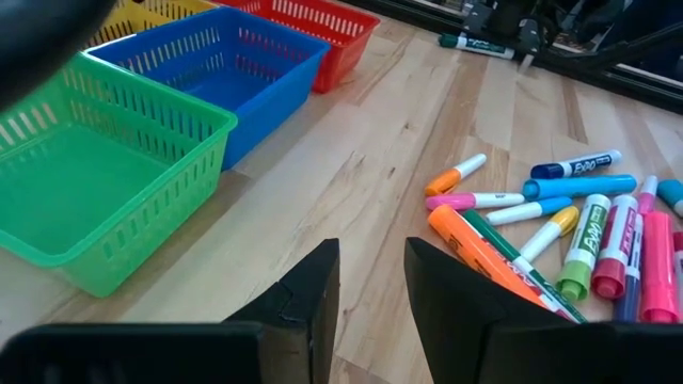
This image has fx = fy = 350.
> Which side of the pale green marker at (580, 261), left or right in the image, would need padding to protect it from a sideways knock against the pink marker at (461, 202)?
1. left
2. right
1
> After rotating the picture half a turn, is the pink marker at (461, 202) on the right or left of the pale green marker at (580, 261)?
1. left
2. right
2
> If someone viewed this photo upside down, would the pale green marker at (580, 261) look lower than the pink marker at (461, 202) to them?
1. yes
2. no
2
